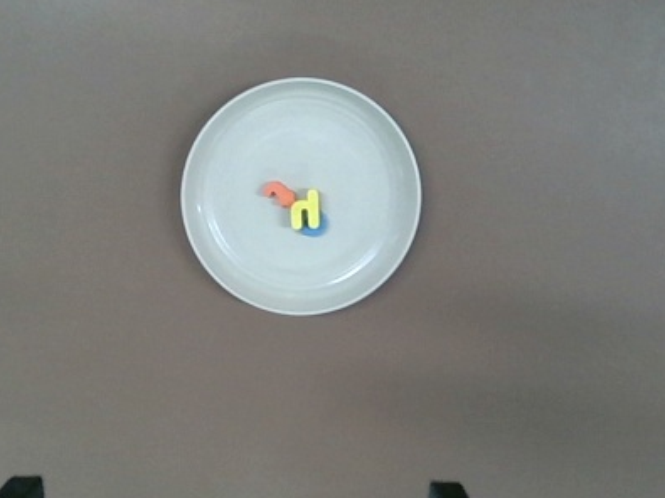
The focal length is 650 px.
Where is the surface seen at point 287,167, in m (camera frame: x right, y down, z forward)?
(-0.039, -0.069, 0.551)

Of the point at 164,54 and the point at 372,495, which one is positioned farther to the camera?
the point at 372,495

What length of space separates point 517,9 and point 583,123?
10.9 centimetres

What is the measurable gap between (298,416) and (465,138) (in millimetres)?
291

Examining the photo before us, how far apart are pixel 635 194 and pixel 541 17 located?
170 millimetres

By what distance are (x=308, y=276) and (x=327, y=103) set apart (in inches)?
5.85

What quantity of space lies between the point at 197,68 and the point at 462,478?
44.6cm

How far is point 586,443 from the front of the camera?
2.037 feet

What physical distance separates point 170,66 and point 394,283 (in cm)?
26.7

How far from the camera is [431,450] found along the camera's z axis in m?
0.617

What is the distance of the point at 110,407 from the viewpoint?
0.599 m

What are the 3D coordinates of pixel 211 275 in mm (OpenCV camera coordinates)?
(-104, 22, 552)

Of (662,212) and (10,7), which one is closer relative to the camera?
(10,7)

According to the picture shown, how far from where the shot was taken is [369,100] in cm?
54.7

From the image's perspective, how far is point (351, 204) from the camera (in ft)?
1.833

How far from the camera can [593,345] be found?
60.0 centimetres

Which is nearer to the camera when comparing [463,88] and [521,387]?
[463,88]

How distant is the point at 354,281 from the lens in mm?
567

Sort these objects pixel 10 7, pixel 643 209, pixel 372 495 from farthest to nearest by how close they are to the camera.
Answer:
pixel 372 495, pixel 643 209, pixel 10 7

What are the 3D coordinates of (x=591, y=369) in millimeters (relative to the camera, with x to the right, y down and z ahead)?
(234, 109, 606)

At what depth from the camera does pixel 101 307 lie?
1.894ft

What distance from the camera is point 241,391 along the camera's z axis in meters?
0.599

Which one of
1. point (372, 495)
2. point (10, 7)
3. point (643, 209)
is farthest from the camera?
point (372, 495)
